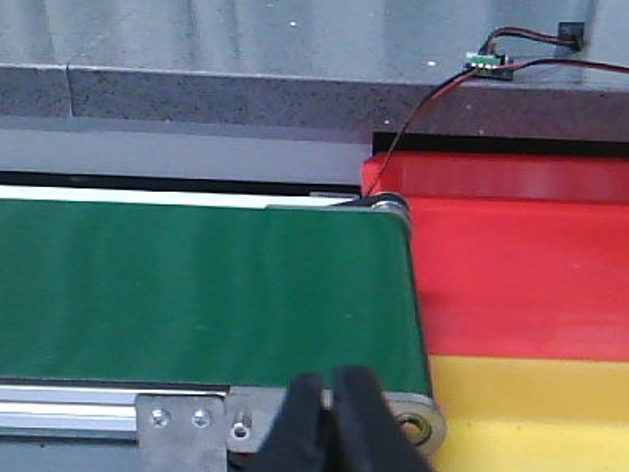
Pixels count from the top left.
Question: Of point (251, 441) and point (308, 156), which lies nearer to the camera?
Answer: point (251, 441)

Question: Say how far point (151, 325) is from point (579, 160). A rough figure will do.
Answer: 379 mm

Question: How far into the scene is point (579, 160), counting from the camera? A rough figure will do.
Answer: 581 mm

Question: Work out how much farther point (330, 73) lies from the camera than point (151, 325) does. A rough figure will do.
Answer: 238 mm

